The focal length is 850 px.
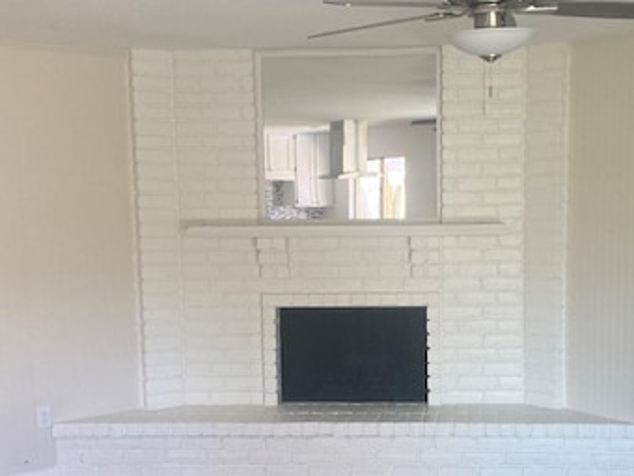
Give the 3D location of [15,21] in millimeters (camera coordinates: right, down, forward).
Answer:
(-1290, -928, 3925)

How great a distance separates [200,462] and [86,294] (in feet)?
3.52

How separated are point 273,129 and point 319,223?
1.86 ft

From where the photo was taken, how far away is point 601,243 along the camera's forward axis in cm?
421

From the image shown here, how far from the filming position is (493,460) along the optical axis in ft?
13.8

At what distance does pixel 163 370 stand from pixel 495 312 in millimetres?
1855

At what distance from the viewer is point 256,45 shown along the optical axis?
4543 mm

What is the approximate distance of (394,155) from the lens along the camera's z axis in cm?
461

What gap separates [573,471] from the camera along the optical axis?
414cm

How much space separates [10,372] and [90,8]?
1890 mm

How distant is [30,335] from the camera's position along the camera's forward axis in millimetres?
4494

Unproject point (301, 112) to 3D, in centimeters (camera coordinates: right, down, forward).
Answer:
(-8, -68, 472)

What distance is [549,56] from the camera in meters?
4.34

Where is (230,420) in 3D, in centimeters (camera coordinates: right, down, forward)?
(-45, 95, 444)

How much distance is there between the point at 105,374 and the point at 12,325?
0.55m

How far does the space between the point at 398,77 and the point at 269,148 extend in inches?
31.5

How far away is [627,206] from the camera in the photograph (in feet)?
13.4

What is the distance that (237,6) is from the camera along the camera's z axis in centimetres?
364
